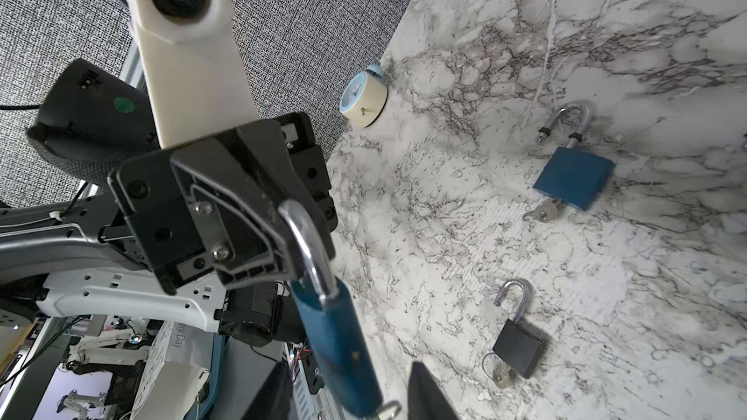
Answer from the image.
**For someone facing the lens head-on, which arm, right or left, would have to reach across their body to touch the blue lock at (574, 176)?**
right

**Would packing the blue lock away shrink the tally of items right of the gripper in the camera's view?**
yes

